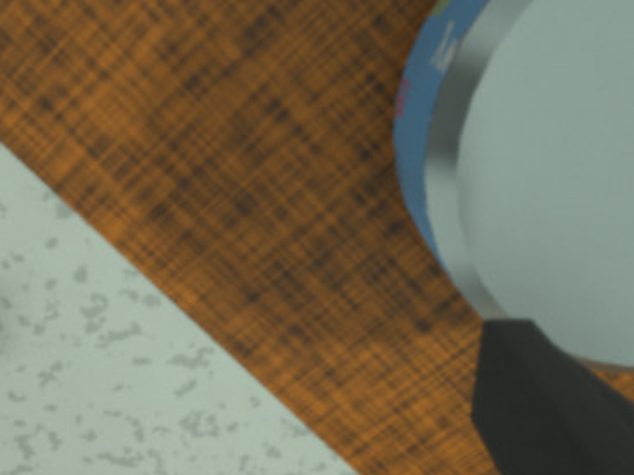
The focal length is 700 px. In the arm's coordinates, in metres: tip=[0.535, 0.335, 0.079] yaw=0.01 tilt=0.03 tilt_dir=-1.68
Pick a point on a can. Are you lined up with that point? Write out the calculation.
Can: pixel (602, 145)
Where the gripper would land: (197, 235)
Error right in the picture ≈ 0.066 m
Error up in the picture ≈ 0.028 m
Picture right, in the arm's axes = (cos(yaw), sin(yaw)) = (cos(0.01), sin(0.01)) = (1.000, 0.010)
Picture up, in the arm's axes = (-sin(yaw), cos(yaw)) = (-0.010, 1.000)
Move = error right * picture right + error up * picture up = 0.066 * (1.000, 0.010) + 0.028 * (-0.010, 1.000) = (0.066, 0.029) m
Target = tip + move = (0.535, 0.335) + (0.066, 0.029) = (0.601, 0.364) m
Length of the move = sqrt(0.066^2 + 0.029^2) = 0.072 m
Lined up (within 0.02 m)? 0.072 >= 0.02, so no
